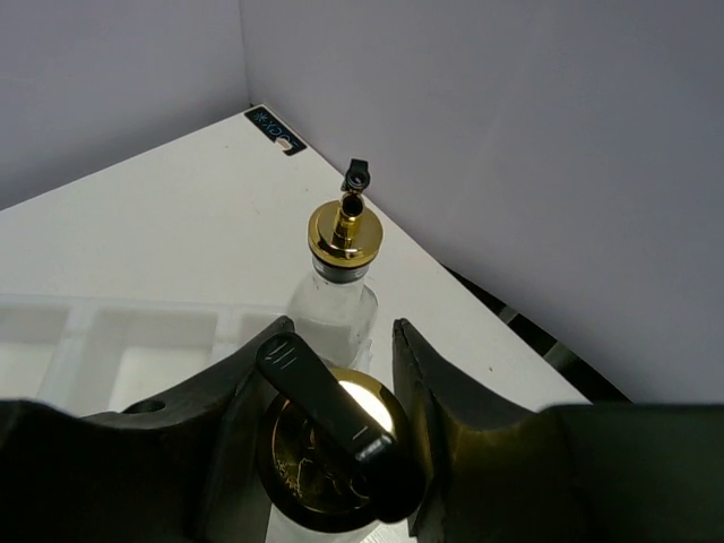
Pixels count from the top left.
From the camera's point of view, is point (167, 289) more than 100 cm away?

no

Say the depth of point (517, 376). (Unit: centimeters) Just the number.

47.1

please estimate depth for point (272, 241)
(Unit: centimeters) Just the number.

52.6

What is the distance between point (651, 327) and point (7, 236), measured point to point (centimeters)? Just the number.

67.7

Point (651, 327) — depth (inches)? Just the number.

16.6

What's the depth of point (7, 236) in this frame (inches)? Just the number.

19.0

